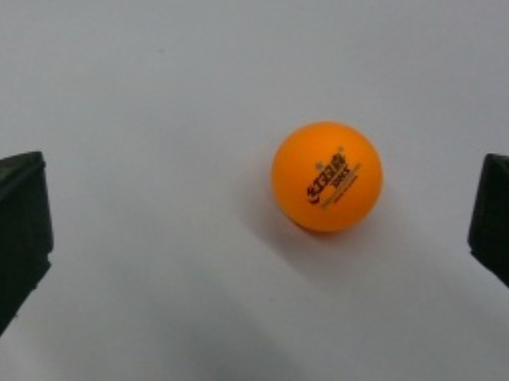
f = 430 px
Tell me the distance from the camera to the orange ball. [centimetres] Roughly is fine. Just the number.
14
Compared to 2.6 cm, is the orange ball wider? True or false?
true
